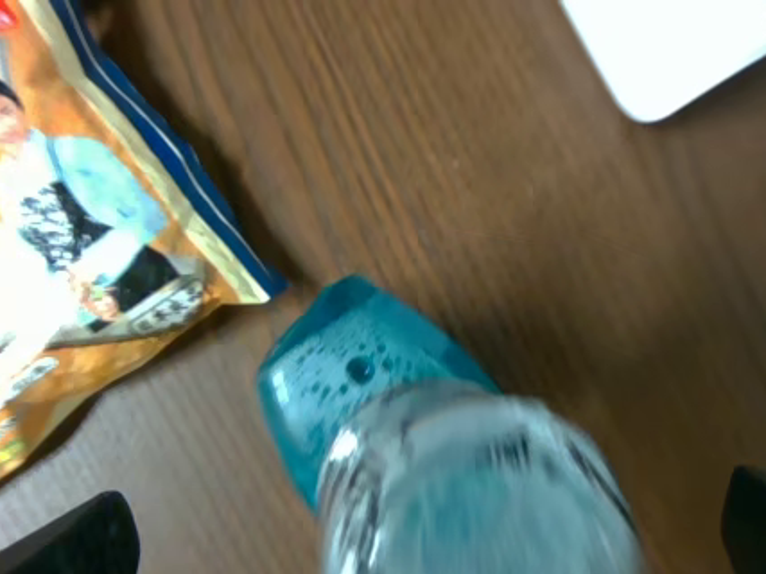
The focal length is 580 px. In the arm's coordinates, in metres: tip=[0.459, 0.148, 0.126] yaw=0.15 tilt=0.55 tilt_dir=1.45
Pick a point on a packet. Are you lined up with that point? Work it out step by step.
Packet: at (45, 248)
Going straight down, the gripper lands at: (358, 442)
Gap right in the picture: about -0.098 m
Gap up in the picture: about 0.062 m
Picture right, in the arm's axes = (cos(yaw), sin(yaw)) = (cos(0.15), sin(0.15)) = (0.989, 0.149)
Picture up, in the arm's axes = (-sin(yaw), cos(yaw)) = (-0.149, 0.989)
Move = gap right * picture right + gap up * picture up = -0.098 * (0.989, 0.149) + 0.062 * (-0.149, 0.989) = (-0.106, 0.047) m
Target = tip + move = (0.459, 0.148) + (-0.106, 0.047) = (0.353, 0.195) m
Length of the move = sqrt((-0.106)^2 + 0.047^2) = 0.116 m
Lined up (within 0.02 m)? 0.116 >= 0.02, so no
